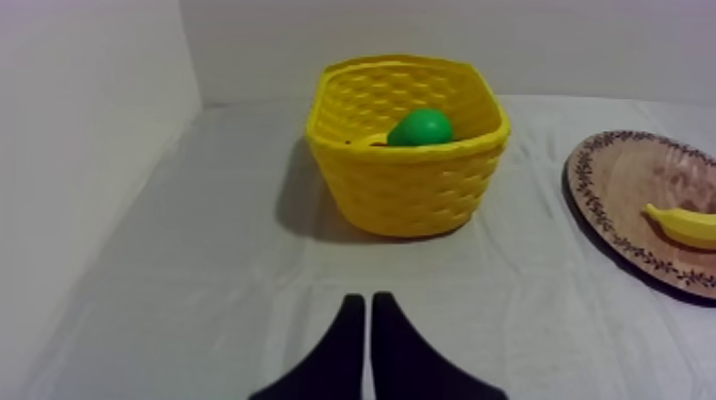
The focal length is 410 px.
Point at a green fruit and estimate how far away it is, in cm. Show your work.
Location: (421, 129)
Opposite edges: (393, 127), (453, 127)
Apparent span = 453 - 393 = 60 px
Physical span ≈ 6.9 cm
Depth = focal length · physical span / apparent span = 410 · 6.9 / 60 = 47.1 cm
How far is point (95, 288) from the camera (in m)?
0.37
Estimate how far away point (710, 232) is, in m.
0.31
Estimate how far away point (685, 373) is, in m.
0.23
